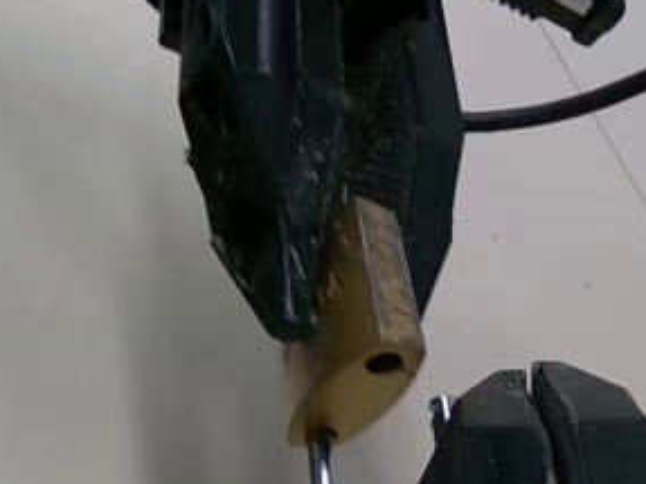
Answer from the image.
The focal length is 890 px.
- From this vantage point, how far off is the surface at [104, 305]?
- I'd say 267 millimeters.
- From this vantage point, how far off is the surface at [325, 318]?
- I'd say 107 millimeters.
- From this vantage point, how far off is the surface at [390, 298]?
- I'd say 104 millimeters.
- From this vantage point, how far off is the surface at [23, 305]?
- I'd say 258 millimeters.
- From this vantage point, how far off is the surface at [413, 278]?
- I'd say 118 millimeters.
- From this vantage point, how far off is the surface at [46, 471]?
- I'd say 224 millimeters.
